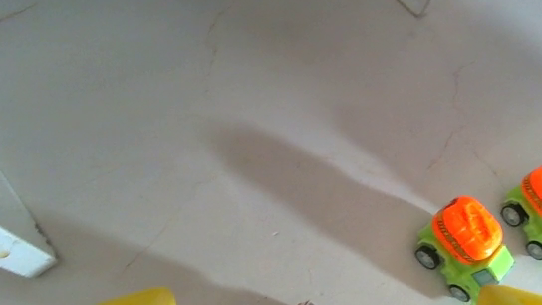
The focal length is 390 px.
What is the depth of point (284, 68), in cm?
24.7
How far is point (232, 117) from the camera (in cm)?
22.4
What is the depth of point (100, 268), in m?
0.175
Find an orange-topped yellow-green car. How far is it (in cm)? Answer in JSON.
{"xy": [461, 241], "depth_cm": 17.9}
